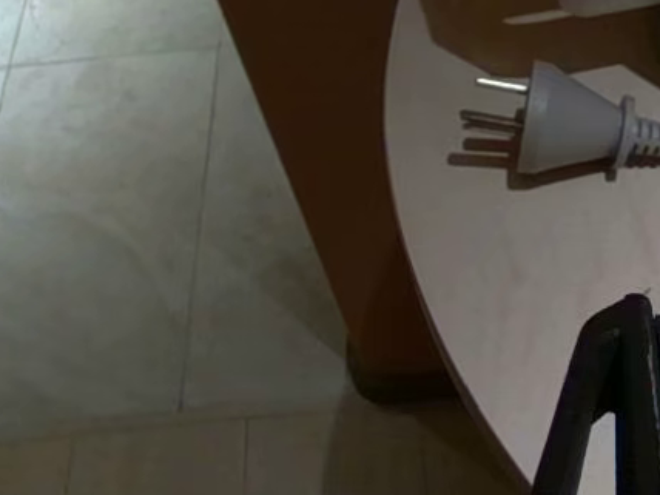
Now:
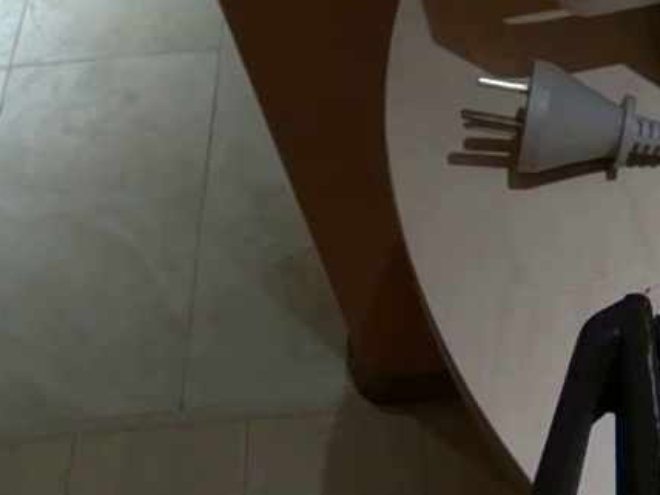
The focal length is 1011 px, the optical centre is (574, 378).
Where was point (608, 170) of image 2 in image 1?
[607, 171]
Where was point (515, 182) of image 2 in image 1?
[514, 183]
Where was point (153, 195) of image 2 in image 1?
[152, 194]
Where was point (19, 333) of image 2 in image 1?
[18, 333]
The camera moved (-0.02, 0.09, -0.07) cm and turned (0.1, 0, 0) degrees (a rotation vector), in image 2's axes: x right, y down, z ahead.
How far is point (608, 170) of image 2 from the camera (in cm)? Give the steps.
Same point in image 1: (607, 171)
Lens distortion: small
With the camera's turn undone = (607, 171) rotated by (-0.1, 0, 0) degrees = (607, 173)
Shift in y = 173 - 170 = 3 px, too small to triangulate
Estimated depth ≈ 35.3 cm
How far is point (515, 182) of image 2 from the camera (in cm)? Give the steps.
Same point in image 1: (514, 183)
Lens distortion: small
With the camera's turn undone = (514, 183) rotated by (-0.1, 0, 0) degrees = (514, 185)
Shift in y = 185 - 182 = 3 px, too small to triangulate
Estimated depth ≈ 35.3 cm
